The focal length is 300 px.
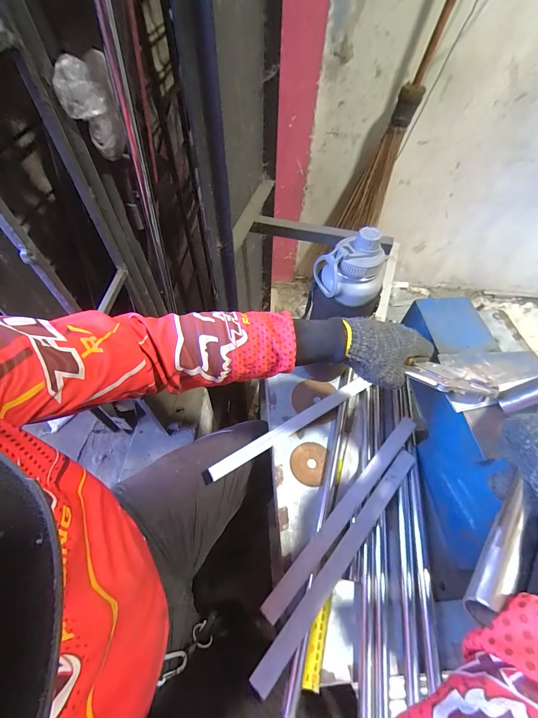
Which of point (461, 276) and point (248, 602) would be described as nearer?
point (248, 602)

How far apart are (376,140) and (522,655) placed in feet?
4.195

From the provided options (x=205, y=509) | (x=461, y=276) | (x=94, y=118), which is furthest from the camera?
(x=461, y=276)

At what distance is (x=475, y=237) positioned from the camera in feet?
4.210

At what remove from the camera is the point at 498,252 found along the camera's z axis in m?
1.326

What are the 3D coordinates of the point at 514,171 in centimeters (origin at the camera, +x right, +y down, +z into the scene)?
(87.5, -66.7, 106.7)

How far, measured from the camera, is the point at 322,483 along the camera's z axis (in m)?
0.501

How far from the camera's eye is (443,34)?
2.618ft

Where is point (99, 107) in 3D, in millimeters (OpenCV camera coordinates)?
(-182, -269, 321)

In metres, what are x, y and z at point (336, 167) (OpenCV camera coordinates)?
(0.249, -0.704, 1.103)

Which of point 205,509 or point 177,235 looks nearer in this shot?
point 205,509

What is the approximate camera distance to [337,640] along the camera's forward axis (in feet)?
1.330

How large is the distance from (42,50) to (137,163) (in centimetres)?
12.8

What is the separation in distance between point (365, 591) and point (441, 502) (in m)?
0.172

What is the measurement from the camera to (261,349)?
0.343m

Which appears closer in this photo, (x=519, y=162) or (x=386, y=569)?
(x=386, y=569)

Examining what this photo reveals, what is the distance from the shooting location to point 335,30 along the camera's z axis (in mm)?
805

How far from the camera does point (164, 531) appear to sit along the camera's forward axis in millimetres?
486

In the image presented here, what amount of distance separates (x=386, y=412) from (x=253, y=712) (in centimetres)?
46.4

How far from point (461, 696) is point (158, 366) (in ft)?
1.067

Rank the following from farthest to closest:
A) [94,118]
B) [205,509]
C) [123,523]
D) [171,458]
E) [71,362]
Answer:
[171,458], [205,509], [123,523], [94,118], [71,362]

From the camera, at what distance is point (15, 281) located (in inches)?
15.62

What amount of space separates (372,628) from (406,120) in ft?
3.992
